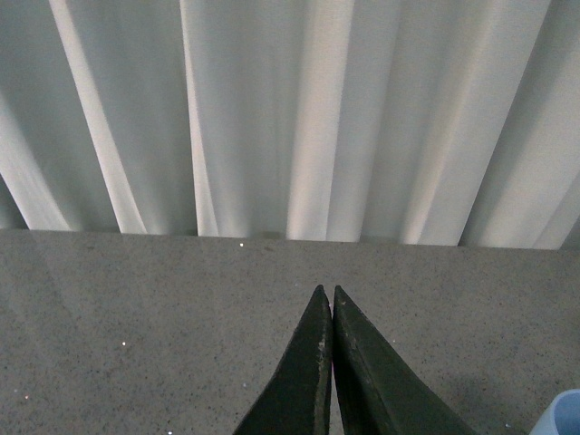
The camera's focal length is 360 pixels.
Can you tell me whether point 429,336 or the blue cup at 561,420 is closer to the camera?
It's the blue cup at 561,420.
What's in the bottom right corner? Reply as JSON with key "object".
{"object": "light blue cup"}
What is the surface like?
It is a dark grey, speckled flat surface.
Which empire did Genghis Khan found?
The Mongol Empire
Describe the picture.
A dark pointed gripper reaches over a speckled grey surface with pale curtains behind it and part of a light blue cup at the lower right.
